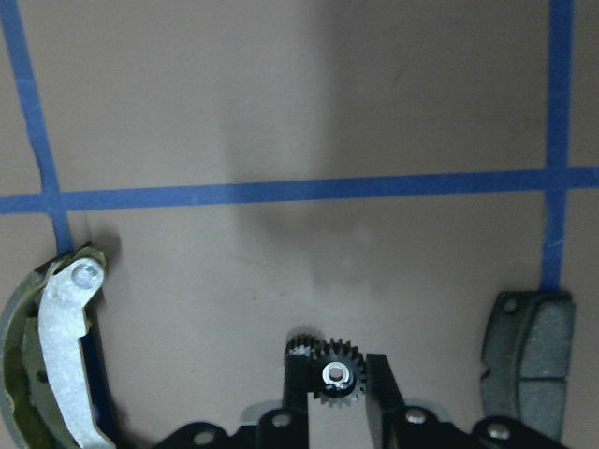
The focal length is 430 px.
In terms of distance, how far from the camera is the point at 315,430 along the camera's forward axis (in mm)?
109

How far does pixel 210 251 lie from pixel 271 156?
2.25 inches

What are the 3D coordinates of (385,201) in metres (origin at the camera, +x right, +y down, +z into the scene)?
(0.040, -0.012, 0.207)

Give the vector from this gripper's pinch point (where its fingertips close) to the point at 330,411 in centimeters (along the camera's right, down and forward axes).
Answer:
(0.3, 4.3, 7.5)

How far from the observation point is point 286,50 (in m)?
0.191

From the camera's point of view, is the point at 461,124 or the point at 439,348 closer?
the point at 461,124

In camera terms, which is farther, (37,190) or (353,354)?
(37,190)

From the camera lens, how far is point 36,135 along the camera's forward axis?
206 millimetres

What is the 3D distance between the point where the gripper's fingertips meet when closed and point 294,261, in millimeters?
71

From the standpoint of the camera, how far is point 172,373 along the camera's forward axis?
0.238m

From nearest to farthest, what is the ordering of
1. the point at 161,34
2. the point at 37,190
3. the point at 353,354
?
the point at 353,354
the point at 161,34
the point at 37,190

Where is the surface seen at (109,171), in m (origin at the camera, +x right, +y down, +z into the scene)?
(-0.093, -0.026, 0.209)

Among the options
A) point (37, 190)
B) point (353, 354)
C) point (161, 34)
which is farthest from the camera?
point (37, 190)

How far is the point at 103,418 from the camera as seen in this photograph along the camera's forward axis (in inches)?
9.65

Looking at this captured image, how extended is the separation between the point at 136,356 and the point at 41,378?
4.7 cm

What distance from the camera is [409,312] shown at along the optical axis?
0.221 metres

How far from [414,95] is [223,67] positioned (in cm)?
8.6

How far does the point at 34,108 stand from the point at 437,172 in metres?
0.191

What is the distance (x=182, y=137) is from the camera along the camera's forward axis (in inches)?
8.00

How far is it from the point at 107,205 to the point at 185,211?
39 mm

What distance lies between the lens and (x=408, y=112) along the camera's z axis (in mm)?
195

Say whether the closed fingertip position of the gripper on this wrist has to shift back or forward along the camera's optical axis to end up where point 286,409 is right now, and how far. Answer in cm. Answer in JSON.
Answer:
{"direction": "back", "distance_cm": 4.3}

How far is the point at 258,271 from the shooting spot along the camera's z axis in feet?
0.720

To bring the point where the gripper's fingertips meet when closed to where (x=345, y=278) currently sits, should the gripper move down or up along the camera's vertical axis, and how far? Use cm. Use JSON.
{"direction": "up", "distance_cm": 3.1}

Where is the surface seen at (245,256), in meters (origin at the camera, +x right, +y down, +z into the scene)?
(-0.028, 0.015, 0.218)

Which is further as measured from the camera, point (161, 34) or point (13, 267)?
point (13, 267)

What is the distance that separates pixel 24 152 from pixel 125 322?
0.321 feet
